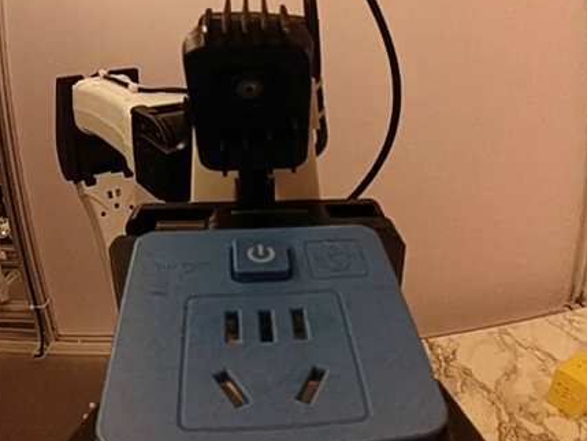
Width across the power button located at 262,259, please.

~12 mm

